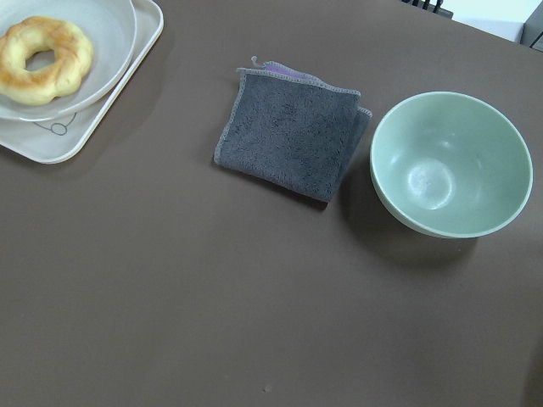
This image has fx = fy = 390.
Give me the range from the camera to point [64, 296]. Around 35.2cm.
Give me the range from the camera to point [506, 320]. Around 34.0cm.
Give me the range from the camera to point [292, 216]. Around 37.4cm.
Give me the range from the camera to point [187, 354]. Around 33.5cm.
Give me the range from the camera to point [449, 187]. Around 37.1cm.
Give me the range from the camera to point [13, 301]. Around 35.0cm.
